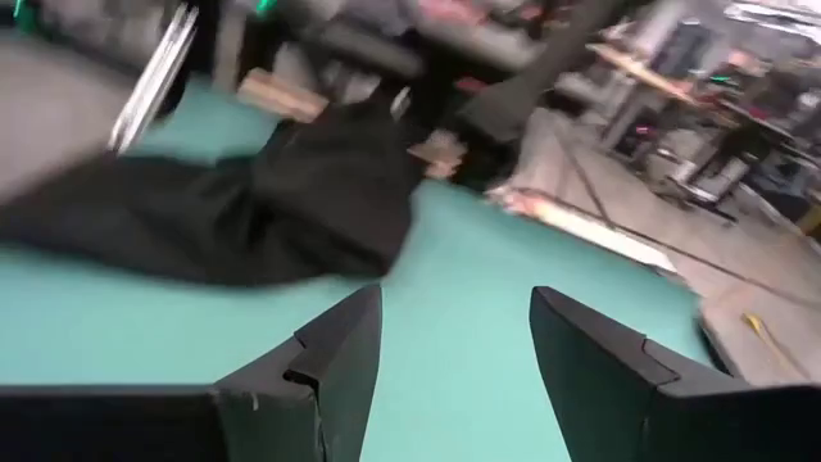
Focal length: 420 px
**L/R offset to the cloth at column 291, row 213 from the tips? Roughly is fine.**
Left 14 centimetres.

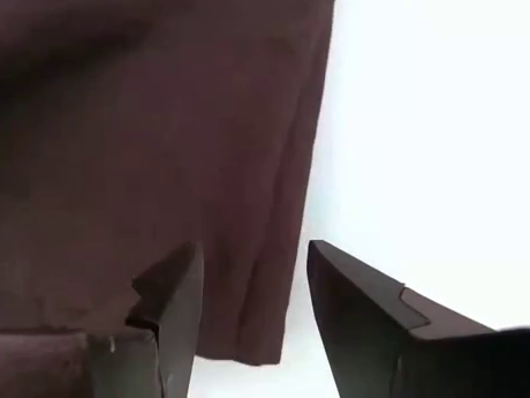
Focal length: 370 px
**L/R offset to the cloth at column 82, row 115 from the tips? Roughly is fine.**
Left 6 centimetres.

